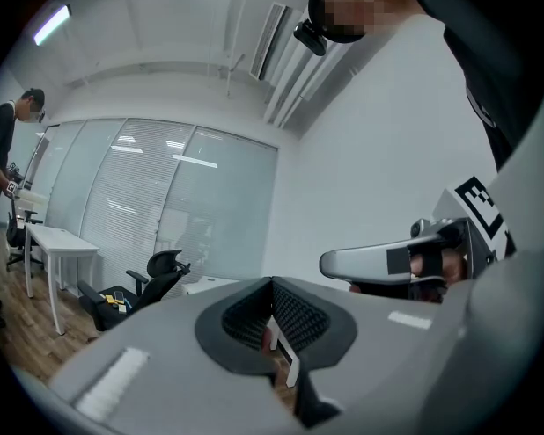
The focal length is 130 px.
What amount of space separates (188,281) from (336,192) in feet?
5.036

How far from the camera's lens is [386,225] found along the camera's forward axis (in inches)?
23.62

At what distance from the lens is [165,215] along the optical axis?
3.550ft

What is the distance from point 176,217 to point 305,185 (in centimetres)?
136.1

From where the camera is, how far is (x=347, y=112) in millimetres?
982

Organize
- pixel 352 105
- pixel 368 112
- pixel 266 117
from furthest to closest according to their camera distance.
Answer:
pixel 266 117 > pixel 352 105 > pixel 368 112

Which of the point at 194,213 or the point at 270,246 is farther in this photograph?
the point at 270,246

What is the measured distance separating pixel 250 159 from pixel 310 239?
3.648 feet

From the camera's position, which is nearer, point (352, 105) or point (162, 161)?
point (352, 105)

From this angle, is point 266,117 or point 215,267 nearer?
point 215,267

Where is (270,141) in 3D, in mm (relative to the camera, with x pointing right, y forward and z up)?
(-18, 1589, 989)

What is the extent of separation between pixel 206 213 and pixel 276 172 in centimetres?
92.4

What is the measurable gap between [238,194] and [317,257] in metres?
0.980

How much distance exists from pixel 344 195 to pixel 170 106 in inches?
90.98

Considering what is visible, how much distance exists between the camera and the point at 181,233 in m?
1.119

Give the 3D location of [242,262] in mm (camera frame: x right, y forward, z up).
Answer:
(-294, 1280, -451)

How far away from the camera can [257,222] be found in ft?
4.580

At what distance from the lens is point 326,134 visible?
123.0 cm

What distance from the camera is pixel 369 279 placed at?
89 mm

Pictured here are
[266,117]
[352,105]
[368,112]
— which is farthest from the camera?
[266,117]

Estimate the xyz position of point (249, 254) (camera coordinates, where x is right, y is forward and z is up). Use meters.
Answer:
(-0.228, 1.318, -0.377)

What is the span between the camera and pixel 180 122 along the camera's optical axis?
120.1 centimetres

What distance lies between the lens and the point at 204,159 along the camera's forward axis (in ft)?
4.222
